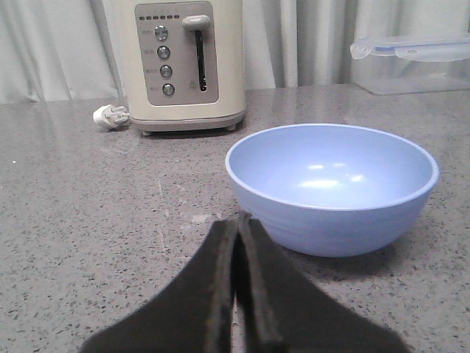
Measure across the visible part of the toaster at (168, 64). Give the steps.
True size ~ 14.2 cm
Opposite edges: (121, 66), (243, 62)
Size in pixels = sqrt((243 - 121)**2 + (66 - 62)**2) = 122 px
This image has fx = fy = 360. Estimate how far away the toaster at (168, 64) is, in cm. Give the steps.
Depth = focal length * true size / size in pixels = 360 * 14.2 / 122 = 41.9 cm
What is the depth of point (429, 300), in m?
0.197
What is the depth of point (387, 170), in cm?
27.1
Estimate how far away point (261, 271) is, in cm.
8.3
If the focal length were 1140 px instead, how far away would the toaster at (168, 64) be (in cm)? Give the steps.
Depth = focal length * true size / size in pixels = 1140 * 14.2 / 122 = 132.7 cm
